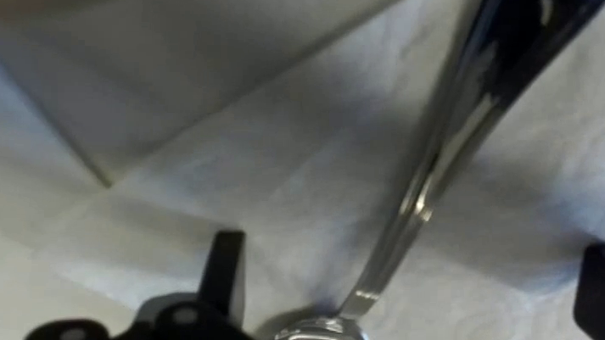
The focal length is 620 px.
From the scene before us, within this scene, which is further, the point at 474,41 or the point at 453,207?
the point at 453,207

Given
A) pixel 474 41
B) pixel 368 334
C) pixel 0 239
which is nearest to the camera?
pixel 474 41

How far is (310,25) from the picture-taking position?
113 millimetres

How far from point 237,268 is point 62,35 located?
6.0cm

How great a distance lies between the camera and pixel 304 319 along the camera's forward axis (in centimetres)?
18.7

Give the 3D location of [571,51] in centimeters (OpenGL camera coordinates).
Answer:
(4.8, 2.1, -11.4)

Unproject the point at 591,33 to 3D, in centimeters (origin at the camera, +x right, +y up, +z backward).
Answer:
(5.1, 2.4, -11.1)

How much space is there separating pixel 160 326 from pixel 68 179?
5.4cm

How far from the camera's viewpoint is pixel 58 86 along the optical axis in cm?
12.7

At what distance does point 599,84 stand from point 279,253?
85 millimetres

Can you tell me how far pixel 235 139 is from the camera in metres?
0.14

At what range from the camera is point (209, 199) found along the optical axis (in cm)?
14.9

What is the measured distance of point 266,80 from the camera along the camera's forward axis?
0.404 feet

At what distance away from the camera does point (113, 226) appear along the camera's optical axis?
15.9 cm

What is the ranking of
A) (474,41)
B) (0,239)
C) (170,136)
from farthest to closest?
(0,239)
(170,136)
(474,41)

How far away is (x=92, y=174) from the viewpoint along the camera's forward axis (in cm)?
14.5

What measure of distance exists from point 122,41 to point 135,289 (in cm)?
8.7

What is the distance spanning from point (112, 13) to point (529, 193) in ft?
0.32

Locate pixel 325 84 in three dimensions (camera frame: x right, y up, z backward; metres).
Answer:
(0.004, 0.017, -0.123)

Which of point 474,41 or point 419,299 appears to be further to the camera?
point 419,299

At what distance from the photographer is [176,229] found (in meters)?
0.16

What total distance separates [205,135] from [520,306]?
103 millimetres
